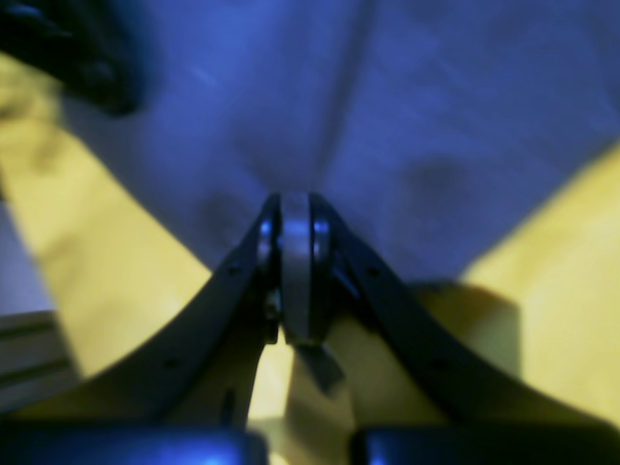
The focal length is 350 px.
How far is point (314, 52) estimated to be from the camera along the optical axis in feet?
0.496

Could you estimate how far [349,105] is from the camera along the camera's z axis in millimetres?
144

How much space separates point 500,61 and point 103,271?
198 mm

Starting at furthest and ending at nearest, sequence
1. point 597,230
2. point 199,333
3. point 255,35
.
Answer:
1. point 255,35
2. point 597,230
3. point 199,333

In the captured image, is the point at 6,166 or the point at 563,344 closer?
the point at 563,344

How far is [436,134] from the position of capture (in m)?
0.133

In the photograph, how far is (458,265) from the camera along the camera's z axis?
0.128m

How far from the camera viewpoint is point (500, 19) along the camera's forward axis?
130mm

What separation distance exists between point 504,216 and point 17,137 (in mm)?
262

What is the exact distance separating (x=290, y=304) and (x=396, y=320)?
0.034 meters

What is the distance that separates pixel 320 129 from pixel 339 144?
1.1 cm

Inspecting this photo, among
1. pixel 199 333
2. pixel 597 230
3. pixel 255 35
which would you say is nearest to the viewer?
pixel 199 333

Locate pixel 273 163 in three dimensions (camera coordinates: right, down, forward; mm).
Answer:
(-16, -30, 153)

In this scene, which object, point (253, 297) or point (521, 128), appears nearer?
point (253, 297)

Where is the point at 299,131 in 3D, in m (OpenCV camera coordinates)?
(-0.004, -0.043, 0.150)

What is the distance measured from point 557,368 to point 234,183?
0.456ft

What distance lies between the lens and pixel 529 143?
0.405 ft

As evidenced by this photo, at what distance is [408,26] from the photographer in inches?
5.50

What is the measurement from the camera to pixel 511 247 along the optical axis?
0.123m

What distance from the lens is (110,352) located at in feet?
0.562

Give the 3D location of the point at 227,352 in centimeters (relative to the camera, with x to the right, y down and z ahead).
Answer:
(-1.6, 2.3, 6.7)

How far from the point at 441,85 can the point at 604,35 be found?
0.052 metres
